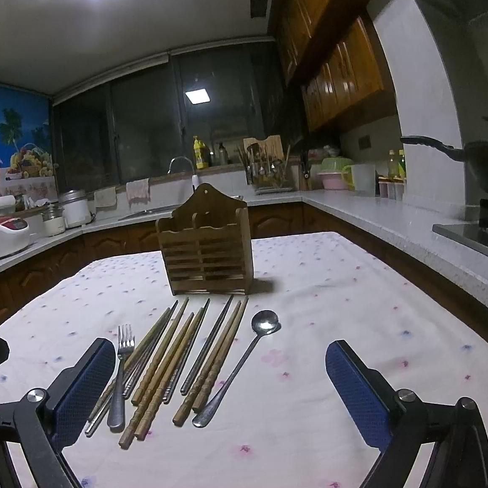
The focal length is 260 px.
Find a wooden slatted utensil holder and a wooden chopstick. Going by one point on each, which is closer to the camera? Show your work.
Wooden slatted utensil holder: pixel (205, 238), depth ≈ 41.0 cm
Wooden chopstick: pixel (181, 415), depth ≈ 19.8 cm
Compare the depths: 19.8 < 41.0
Closer to the camera: wooden chopstick
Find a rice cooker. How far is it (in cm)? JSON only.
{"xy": [3, 237], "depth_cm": 99.8}
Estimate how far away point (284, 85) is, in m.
1.780
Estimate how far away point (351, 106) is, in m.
0.992
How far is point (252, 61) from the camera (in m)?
1.725
